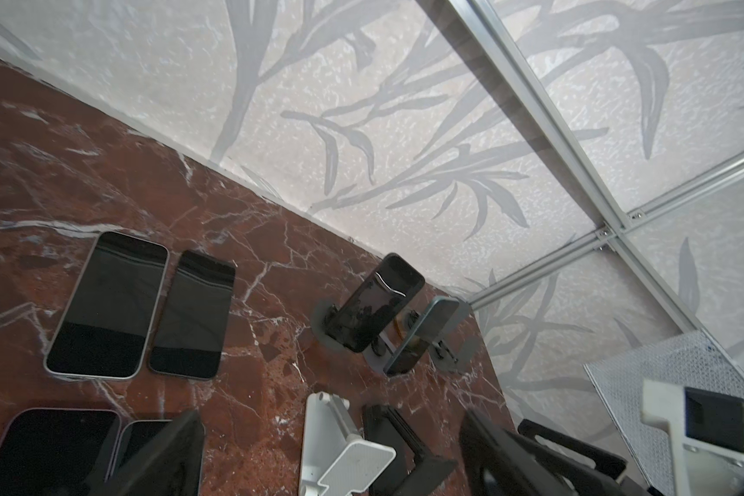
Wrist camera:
Tell the distance of the fingers tips to the dark phone at [186, 351].
Answer:
Around 0.279 meters.
